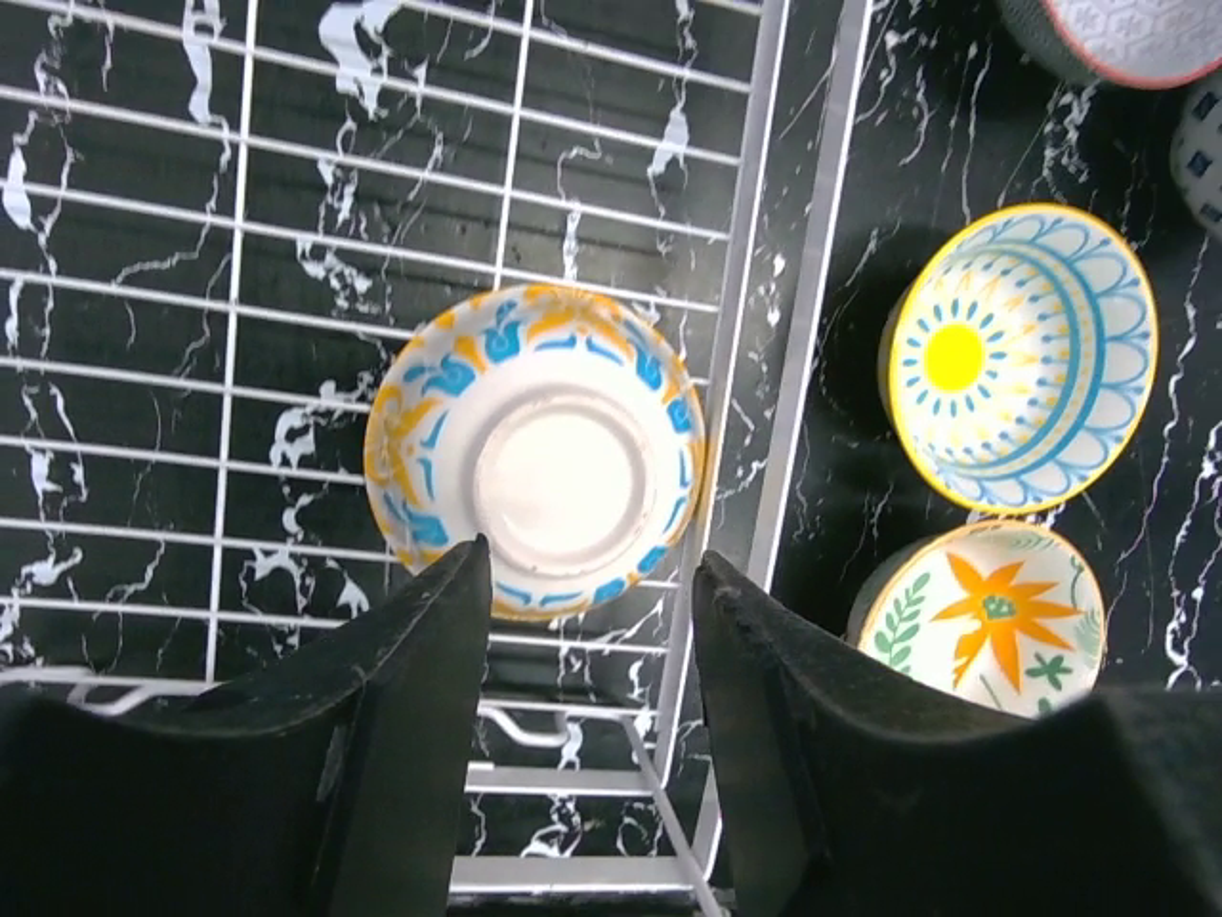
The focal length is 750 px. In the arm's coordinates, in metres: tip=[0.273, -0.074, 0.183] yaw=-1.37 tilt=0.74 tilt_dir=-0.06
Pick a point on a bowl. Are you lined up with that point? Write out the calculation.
Bowl: pixel (537, 421)
Where the gripper would land, going straight down: (536, 488)
Offset right in the image ≈ 0.000 m
Offset up in the image ≈ 0.020 m
Image right, in the arm's axes = (cos(yaw), sin(yaw)) = (cos(-1.37), sin(-1.37)) = (0.199, -0.980)
Image up, in the arm's axes = (-sin(yaw), cos(yaw)) = (0.980, 0.199)
Move = offset right × image right + offset up × image up = 0.000 × (0.199, -0.980) + 0.020 × (0.980, 0.199) = (0.020, 0.004) m
New position = tip + move = (0.273, -0.074) + (0.020, 0.004) = (0.293, -0.070) m
Length of the move = √(0.020² + 0.004²) = 0.02040 m
Lined up (within 0.02 m)? 0.02040 ≥ 0.02, so no
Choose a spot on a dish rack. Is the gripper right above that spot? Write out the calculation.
Dish rack: pixel (218, 37)
Where the gripper would land, going straight down: (536, 488)
Offset right in the image ≈ -0.100 m
Offset up in the image ≈ 0.152 m
Image right, in the arm's axes = (cos(yaw), sin(yaw)) = (cos(-1.37), sin(-1.37)) = (0.199, -0.980)
Image up, in the arm's axes = (-sin(yaw), cos(yaw)) = (0.980, 0.199)
Move = offset right × image right + offset up × image up = -0.100 × (0.199, -0.980) + 0.152 × (0.980, 0.199) = (0.129, 0.128) m
New position = tip + move = (0.273, -0.074) + (0.129, 0.128) = (0.402, 0.054) m
Length of the move = √(0.129² + 0.128²) = 0.182 m
Lined up (within 0.02 m)? 0.182 ≥ 0.02, so no
